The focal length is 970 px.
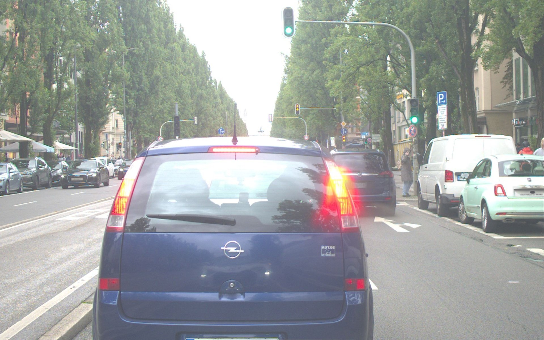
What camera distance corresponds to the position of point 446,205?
76.8 feet

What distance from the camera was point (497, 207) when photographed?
18.2 metres

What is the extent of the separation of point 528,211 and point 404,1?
35143 millimetres

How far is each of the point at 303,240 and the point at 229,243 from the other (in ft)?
1.34

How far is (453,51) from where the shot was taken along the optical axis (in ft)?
147

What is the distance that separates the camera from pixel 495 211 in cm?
1855

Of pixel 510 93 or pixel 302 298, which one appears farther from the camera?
pixel 510 93

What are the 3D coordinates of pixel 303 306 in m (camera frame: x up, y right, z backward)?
(-0.77, 0.18, -5.35)

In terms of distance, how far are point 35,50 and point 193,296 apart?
5959 cm

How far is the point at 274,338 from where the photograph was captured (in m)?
5.28

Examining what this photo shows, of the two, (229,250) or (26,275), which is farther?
(26,275)

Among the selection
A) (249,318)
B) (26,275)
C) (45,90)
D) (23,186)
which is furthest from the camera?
(45,90)

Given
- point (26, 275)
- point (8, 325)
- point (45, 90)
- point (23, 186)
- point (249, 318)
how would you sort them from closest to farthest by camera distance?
point (249, 318), point (8, 325), point (26, 275), point (23, 186), point (45, 90)

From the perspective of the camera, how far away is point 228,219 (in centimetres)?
593

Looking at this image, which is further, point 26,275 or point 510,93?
point 510,93

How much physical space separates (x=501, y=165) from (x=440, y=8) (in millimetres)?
27355

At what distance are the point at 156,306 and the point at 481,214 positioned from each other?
1545 centimetres

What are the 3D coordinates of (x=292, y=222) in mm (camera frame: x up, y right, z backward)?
(-337, 134, -5887)

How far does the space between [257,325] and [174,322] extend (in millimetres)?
458

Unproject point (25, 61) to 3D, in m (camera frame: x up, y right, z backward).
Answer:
(7.23, -16.97, -67.37)

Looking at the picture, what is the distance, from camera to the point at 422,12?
46.2 meters

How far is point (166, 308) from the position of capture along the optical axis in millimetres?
5370

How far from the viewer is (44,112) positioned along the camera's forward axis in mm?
68237
